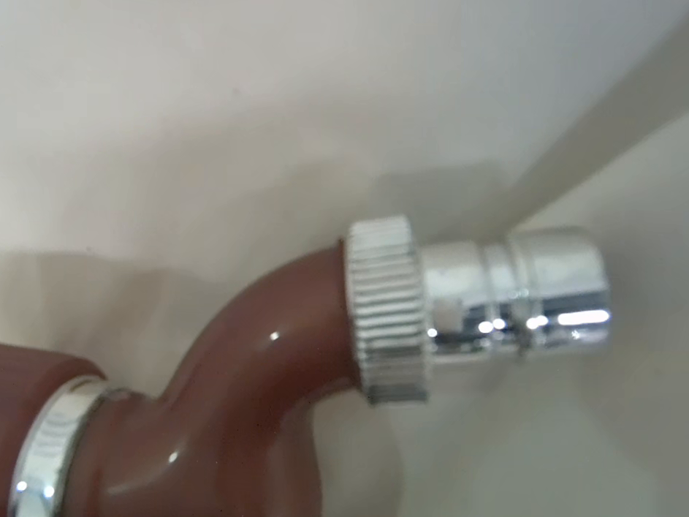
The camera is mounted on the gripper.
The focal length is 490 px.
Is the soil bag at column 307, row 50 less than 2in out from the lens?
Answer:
Nope
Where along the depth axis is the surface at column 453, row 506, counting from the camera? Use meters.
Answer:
About 0.111m.
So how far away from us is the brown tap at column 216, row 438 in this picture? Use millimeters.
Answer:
That's 68mm.
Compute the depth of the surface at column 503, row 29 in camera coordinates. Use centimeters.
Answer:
I'd estimate 11.3cm.
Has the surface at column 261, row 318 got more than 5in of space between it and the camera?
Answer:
Nope
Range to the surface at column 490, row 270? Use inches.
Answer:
3.0in from the camera.
